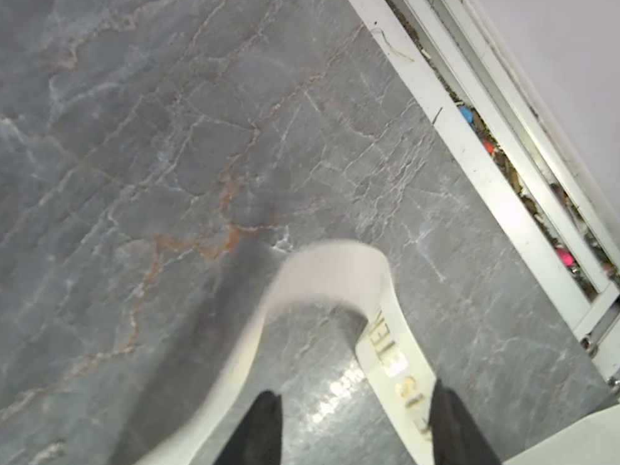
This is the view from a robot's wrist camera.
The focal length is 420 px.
left/right distance from the fingertips to the cream printed fabric ribbon located at [339, 272]
Give it in millimeters. Count right as positive. -5
Robot self-check: advance 200 millimeters in gripper direction; still short of the cream printed fabric ribbon located at [339, 272]? True or false? false
